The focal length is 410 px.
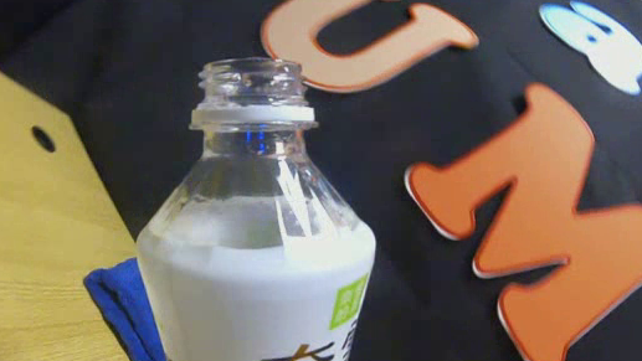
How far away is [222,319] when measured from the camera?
73 mm

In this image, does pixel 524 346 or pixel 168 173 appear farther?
pixel 168 173

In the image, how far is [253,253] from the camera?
7.4 cm

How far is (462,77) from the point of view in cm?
55.2

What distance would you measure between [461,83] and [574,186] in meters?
0.229

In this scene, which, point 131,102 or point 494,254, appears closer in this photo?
point 494,254

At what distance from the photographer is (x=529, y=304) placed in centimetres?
43.5

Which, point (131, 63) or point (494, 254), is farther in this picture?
point (131, 63)

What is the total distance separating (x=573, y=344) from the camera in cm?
40.7

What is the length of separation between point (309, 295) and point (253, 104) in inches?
1.88

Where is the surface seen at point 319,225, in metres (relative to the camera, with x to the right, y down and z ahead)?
(0.000, 0.011, 0.083)

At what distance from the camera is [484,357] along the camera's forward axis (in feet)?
1.396

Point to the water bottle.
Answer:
(258,316)

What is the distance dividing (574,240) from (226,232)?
526mm

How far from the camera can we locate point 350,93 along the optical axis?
553 mm

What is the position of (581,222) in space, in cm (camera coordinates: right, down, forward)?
(36.1, 4.6, 45.8)

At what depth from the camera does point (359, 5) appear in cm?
61.6

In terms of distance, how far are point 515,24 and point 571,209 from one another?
381 millimetres
